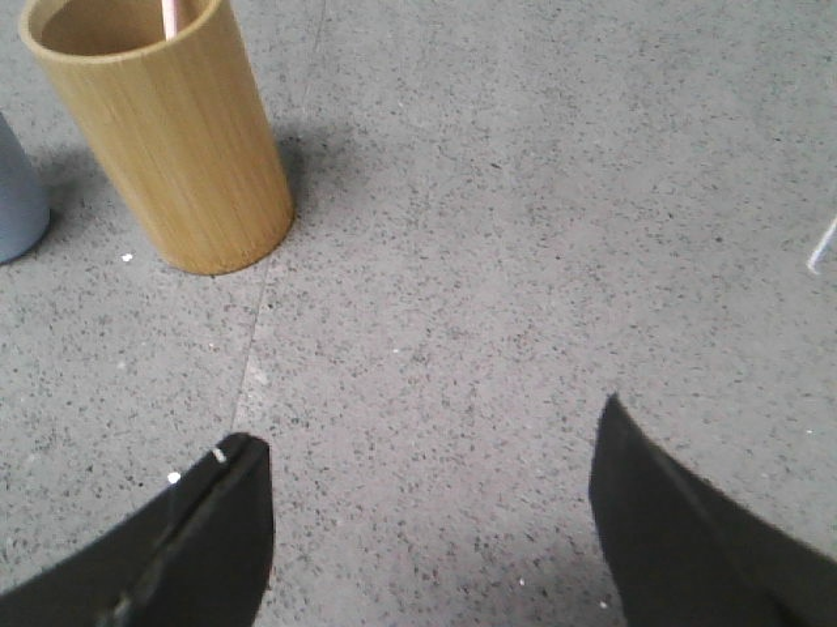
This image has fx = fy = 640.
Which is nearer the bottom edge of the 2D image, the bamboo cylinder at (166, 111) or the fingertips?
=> the fingertips
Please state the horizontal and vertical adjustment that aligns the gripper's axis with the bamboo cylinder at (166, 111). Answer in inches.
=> 4.0 in to the left, then 2.0 in up
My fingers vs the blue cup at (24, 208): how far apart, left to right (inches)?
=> 8.4 in to the left
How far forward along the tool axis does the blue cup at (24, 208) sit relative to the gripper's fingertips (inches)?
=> 9.5 in
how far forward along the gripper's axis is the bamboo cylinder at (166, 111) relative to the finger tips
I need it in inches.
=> 6.6 in
